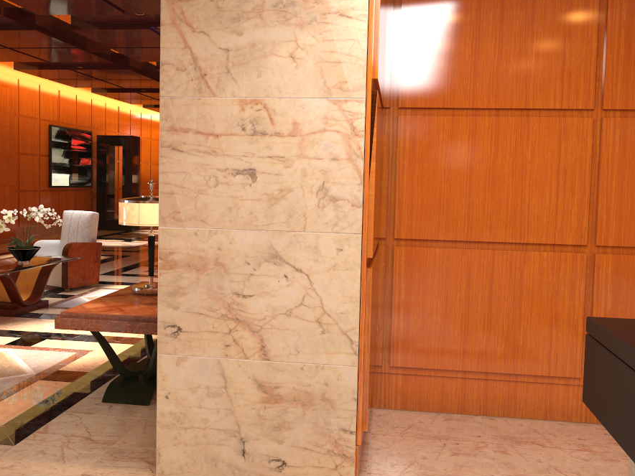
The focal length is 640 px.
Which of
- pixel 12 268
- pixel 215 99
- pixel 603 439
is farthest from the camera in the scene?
pixel 12 268

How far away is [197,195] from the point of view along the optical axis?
290 cm

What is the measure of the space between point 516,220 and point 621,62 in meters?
1.09

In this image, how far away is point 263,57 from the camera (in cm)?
281

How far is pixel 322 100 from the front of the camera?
280 cm

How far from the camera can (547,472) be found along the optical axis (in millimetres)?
3229

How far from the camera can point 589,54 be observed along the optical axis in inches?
145

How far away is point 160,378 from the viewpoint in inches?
118

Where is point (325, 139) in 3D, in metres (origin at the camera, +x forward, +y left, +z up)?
(2.81, -0.04, 0.44)

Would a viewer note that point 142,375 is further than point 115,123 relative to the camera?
No

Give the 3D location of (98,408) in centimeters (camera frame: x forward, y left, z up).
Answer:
(395, 135, -105)

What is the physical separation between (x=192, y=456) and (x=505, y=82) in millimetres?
2690

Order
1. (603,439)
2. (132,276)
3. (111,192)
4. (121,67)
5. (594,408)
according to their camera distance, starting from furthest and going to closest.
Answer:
(111,192)
(121,67)
(132,276)
(603,439)
(594,408)

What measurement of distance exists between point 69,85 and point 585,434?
12168mm

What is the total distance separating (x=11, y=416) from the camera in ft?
12.4

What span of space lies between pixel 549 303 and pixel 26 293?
17.8ft

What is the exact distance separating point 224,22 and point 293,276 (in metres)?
1.18

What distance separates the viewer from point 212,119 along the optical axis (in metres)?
2.86

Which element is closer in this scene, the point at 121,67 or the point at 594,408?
the point at 594,408

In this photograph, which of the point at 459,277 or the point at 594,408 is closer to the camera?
the point at 594,408

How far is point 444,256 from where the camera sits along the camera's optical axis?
3893mm

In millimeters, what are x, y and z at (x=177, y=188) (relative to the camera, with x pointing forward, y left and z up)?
(2914, 642, 228)

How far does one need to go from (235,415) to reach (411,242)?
1572 mm
